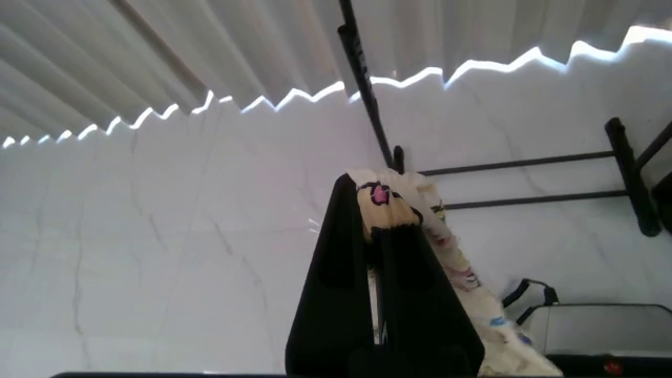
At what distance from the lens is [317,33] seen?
131.9 centimetres

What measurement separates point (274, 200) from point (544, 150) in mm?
1018

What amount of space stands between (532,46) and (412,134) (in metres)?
0.567

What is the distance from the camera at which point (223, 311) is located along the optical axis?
1252 mm

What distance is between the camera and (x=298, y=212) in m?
1.349

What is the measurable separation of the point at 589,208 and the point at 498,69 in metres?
0.640

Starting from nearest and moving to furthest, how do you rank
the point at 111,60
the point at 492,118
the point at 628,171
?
the point at 628,171
the point at 492,118
the point at 111,60

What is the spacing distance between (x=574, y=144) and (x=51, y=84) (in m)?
2.294

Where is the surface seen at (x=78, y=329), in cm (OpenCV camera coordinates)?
(-104.8, 57.3, 138.6)

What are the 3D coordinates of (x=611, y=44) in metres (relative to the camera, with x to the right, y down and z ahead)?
(1.013, -0.530, 1.227)

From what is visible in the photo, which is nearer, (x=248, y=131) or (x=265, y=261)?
(x=265, y=261)

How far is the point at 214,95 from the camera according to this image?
5.473 ft

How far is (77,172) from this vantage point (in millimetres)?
1825

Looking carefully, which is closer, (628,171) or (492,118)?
(628,171)

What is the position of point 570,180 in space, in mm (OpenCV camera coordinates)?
(780, -33, 1110)

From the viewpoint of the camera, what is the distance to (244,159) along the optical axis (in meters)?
1.542

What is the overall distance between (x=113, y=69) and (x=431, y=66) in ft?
4.695

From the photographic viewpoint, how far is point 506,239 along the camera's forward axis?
1087 mm

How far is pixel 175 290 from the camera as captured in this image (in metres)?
1.344

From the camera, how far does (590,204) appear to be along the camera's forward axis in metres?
1.061

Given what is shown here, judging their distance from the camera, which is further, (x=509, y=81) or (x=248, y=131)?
(x=248, y=131)

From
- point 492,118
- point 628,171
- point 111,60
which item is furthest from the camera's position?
point 111,60

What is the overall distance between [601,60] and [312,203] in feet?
3.954
